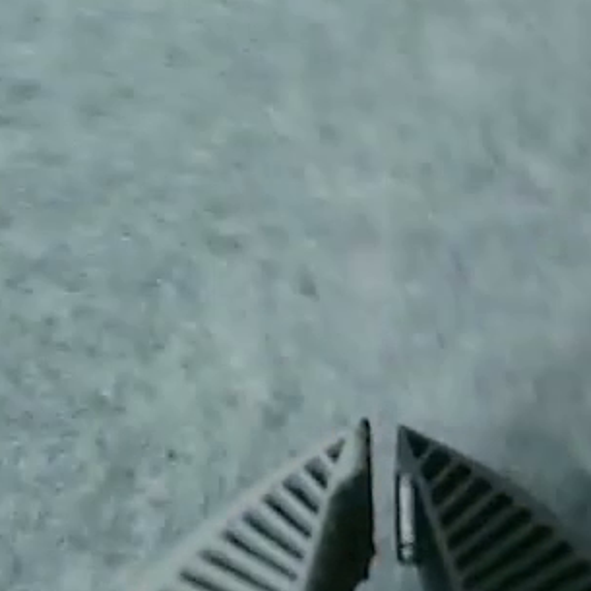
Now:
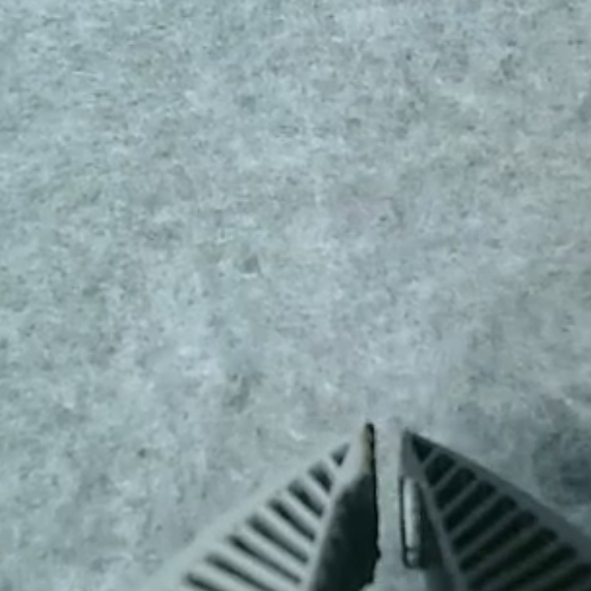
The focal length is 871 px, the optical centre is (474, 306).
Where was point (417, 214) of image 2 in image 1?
[476, 270]
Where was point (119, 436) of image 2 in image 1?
[152, 434]
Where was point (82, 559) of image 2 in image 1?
[96, 550]
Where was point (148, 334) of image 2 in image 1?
[196, 338]
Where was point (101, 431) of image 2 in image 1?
[135, 426]
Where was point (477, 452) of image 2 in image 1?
hidden
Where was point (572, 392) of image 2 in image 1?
out of view
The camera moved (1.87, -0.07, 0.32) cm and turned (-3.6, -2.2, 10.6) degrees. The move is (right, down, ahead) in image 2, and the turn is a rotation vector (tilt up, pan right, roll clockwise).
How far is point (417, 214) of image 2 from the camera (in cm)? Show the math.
In image 1: (476, 270)
Lens distortion: small
Without the rotation = (476, 270) rotated by (3.6, 2.2, -10.6) degrees = (498, 212)
Disparity in x = 498 − 417 = 81 px
Pixels from centre = 498 − 474 = 24 px
Depth = (focal length × move right − pixels from centre × move ahead) / disparity = (871 × 1.87 − 24 × 0.32) / 81 = (1628.77 − 7.68) / 81 = 1621.09 / 81 = 20.0 cm
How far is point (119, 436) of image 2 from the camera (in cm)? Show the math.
In image 1: (152, 434)
Lens distortion: small
Without the rotation = (152, 434) rotated by (3.6, 2.2, -10.6) degrees = (215, 430)
Disparity in x = 215 − 119 = 96 px
Pixels from centre = 215 − 474 = -259 px
Depth = (focal length × move right − pixels from centre × move ahead) / disparity = (871 × 1.87 − (-259) × 0.32) / 96 = (1628.77 − (-82.88)) / 96 = 1711.65 / 96 = 17.8 cm
